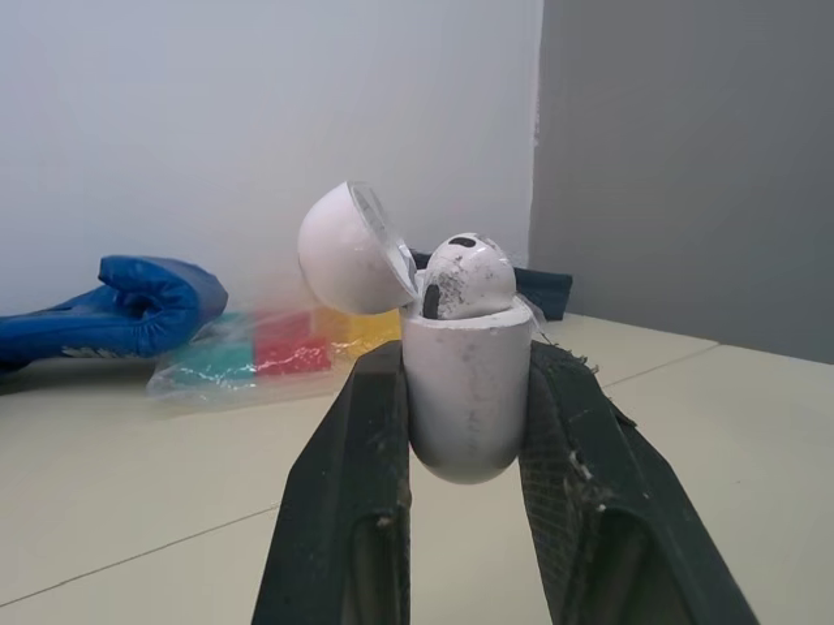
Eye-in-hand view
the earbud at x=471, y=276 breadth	1.4 centimeters.
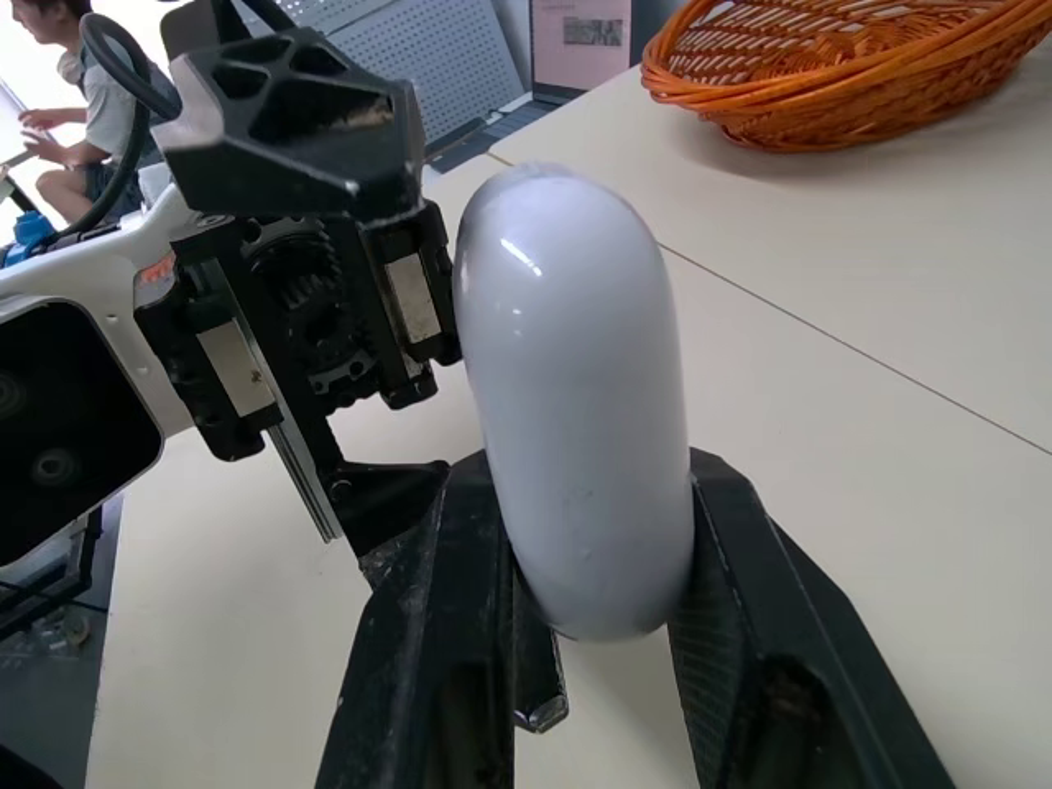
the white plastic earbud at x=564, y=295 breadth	2.1 centimeters.
